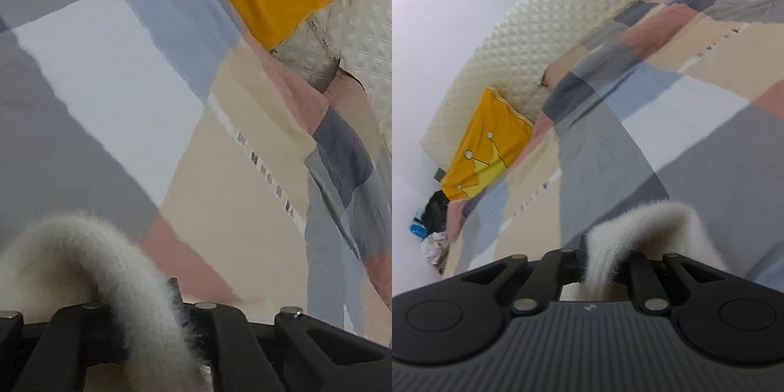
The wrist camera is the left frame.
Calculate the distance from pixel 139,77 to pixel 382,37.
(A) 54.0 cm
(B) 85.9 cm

B

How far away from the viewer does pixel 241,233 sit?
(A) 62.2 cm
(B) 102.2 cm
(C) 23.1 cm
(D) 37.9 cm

D

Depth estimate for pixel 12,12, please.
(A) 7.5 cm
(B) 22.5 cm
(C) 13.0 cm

B

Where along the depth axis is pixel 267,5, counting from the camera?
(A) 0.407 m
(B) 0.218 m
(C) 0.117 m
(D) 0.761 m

D

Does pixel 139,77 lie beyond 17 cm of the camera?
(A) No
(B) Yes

B

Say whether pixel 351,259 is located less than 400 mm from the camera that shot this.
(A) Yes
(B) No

B

